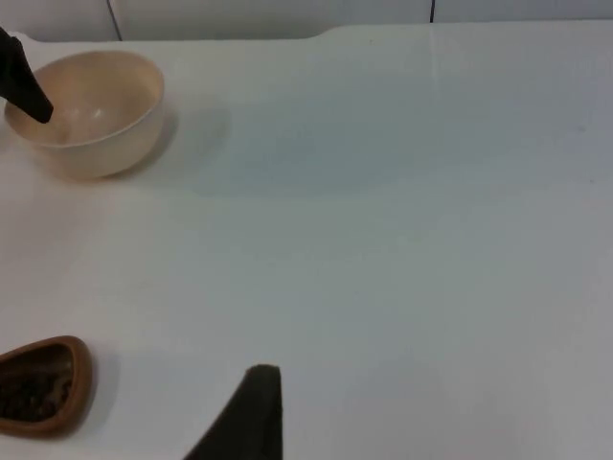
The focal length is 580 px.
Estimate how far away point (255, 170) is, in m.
0.575
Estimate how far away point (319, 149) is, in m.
0.589
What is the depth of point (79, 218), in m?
0.547
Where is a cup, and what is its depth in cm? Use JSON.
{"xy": [34, 384], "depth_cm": 43.3}
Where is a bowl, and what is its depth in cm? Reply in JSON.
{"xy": [87, 109], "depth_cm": 61.6}
